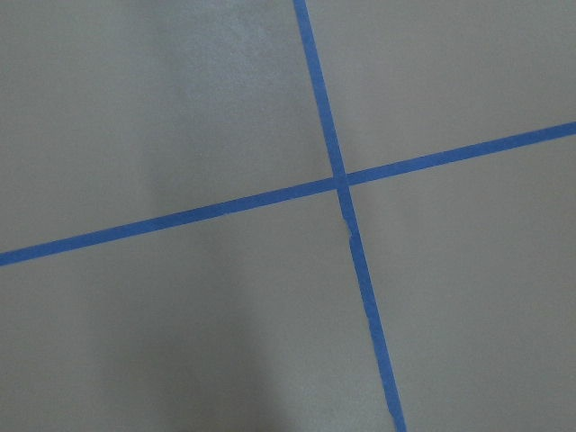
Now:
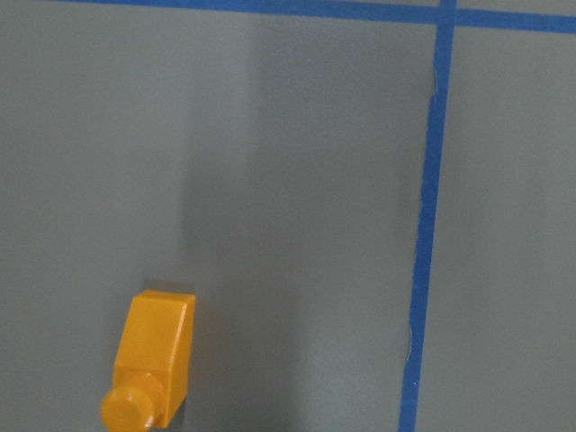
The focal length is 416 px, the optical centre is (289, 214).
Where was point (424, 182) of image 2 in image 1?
[364, 302]
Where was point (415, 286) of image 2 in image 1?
[384, 382]
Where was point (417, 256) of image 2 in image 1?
[377, 358]
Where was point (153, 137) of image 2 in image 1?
[155, 331]
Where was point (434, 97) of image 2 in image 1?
[351, 239]
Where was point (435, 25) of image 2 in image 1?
[335, 190]
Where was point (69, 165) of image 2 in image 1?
[97, 372]
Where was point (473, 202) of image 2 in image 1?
[405, 306]
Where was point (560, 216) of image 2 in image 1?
[469, 296]
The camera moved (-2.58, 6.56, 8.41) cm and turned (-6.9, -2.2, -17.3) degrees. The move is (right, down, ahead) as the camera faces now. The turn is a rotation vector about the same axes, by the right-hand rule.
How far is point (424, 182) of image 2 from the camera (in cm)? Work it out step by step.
Same point in image 1: (364, 302)
Lens distortion: small
Without the rotation = (364, 302) rotated by (6.9, 2.2, 17.3) degrees = (357, 272)
Parallax in y = 272 - 182 = 90 px
Pixels from centre = 272 - 214 = 58 px
Depth = (focal length * move down - pixels from centre * move ahead) / parallax = (416 * 6.56 - 58 * 8.41) / 90 = (2728.96 - 487.78) / 90 = 2241.18 / 90 = 24.9 cm
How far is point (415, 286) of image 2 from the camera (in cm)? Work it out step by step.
Same point in image 1: (384, 382)
Lens distortion: small
Without the rotation = (384, 382) rotated by (6.9, 2.2, 17.3) degrees = (351, 350)
Parallax in x = 351 - 415 = -64 px
Pixels from centre = 351 - 289 = 62 px
Depth = (focal length * move right - pixels from centre * move ahead) / parallax = (416 * (-2.58) - 62 * 8.41) / (-64) = (-1073.28 - 521.42) / (-64) = -1594.7 / (-64) = 24.9 cm
